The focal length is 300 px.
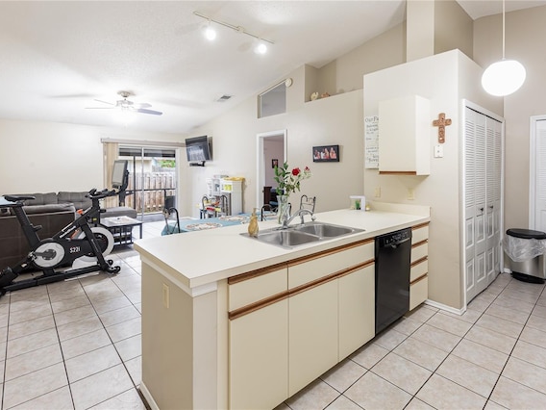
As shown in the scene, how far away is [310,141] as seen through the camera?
522 cm

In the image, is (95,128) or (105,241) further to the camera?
(95,128)

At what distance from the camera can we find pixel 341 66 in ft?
16.4

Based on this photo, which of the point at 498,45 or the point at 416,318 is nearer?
the point at 416,318

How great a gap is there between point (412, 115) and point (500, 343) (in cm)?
207

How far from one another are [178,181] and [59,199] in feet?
10.0

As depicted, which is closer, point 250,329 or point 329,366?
point 250,329

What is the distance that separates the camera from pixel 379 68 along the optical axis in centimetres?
446

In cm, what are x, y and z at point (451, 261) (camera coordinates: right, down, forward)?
(177, 56, 291)

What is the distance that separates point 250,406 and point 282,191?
143cm

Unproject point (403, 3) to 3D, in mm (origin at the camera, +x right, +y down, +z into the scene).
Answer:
(1622, -2502, 3675)

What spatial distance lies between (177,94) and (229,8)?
2.83 metres

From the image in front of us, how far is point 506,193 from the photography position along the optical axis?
3963 millimetres

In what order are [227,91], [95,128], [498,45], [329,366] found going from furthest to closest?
[95,128] → [227,91] → [498,45] → [329,366]

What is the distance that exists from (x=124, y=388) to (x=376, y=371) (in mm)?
1691

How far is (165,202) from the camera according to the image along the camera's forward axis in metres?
9.20

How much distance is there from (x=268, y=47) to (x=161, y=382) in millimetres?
4493

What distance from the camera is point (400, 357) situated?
223cm

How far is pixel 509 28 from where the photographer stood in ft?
12.4

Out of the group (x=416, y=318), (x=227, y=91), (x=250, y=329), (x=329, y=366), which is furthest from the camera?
(x=227, y=91)

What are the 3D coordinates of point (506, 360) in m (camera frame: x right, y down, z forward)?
(1.72, 1.15, 2.16)

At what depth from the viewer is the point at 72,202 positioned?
7.06 metres

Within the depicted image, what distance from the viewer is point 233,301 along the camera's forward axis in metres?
1.45
